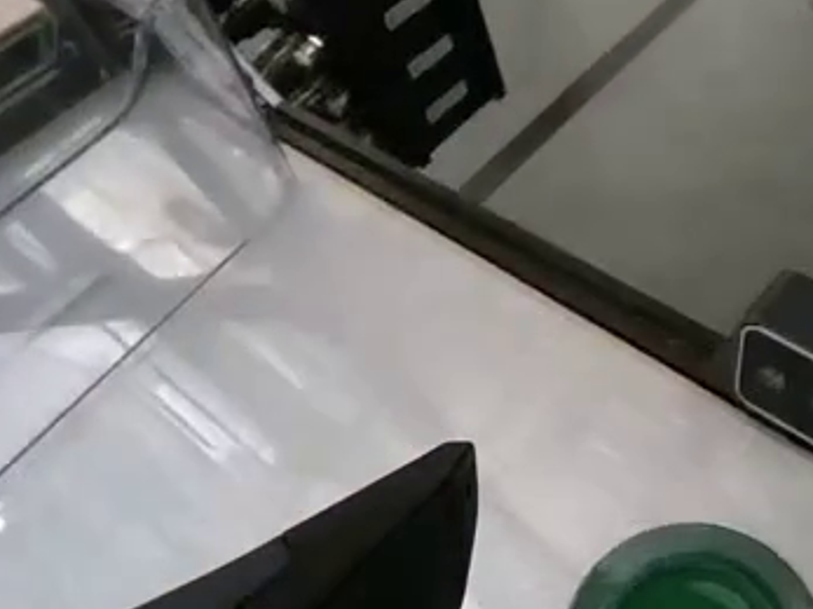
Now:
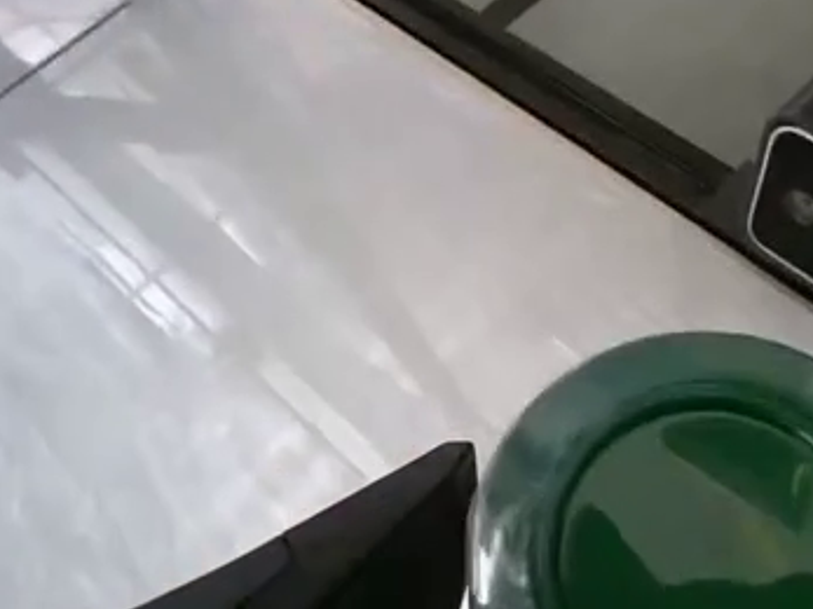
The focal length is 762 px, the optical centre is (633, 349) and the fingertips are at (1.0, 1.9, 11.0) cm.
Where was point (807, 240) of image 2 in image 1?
[780, 399]
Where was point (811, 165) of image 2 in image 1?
[773, 352]
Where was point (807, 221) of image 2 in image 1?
[777, 387]
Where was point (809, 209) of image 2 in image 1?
[778, 379]
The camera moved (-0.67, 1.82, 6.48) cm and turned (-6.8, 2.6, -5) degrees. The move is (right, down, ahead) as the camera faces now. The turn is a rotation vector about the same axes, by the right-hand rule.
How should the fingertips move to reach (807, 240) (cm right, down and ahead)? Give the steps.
Same point in image 1: (780, 399)
Lens distortion: small
Corrected for the turn = (780, 399) rotated by (6.8, -2.6, 5) degrees = (743, 320)
Disparity in y = 320 - 240 = 80 px
Pixels from centre = 320 - 349 = -29 px
Depth = (focal length * move down - pixels from centre * move ahead) / disparity = (762 * 1.82 - (-29) * 6.48) / 80 = (1386.84 - (-187.92)) / 80 = 1574.76 / 80 = 19.7 cm
Right of the camera = (x - centre x) * depth / focal length = (807 - 633) * 19.7 / 762 = 4.5 cm
Down from the camera = (y - centre y) * depth / focal length = (240 - 349) * 19.7 / 762 = -2.8 cm
Offset = (right, down, depth) - fingertips = (4.5, -2.8, 19.7) - (1.0, 1.9, 11.0) = (3.5, -4.7, 8.7) cm
Between the fingers? no
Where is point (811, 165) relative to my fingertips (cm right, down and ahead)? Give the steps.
Same point in image 1: (773, 352)
Lens distortion: small
Corrected for the turn = (773, 352) rotated by (6.8, -2.6, 5) degrees = (741, 272)
Disparity in y = 272 - 165 = 107 px
Pixels from centre = 272 - 349 = -77 px
Depth = (focal length * move down - pixels from centre * move ahead) / disparity = (762 * 1.82 - (-77) * 6.48) / 107 = (1386.84 - (-498.96)) / 107 = 1885.8 / 107 = 17.6 cm
Right of the camera = (x - centre x) * depth / focal length = (811 - 633) * 17.6 / 762 = 4.1 cm
Down from the camera = (y - centre y) * depth / focal length = (165 - 349) * 17.6 / 762 = -4.2 cm
Offset = (right, down, depth) - fingertips = (4.1, -4.2, 17.6) - (1.0, 1.9, 11.0) = (3.1, -6.1, 6.6) cm
Between the fingers? no
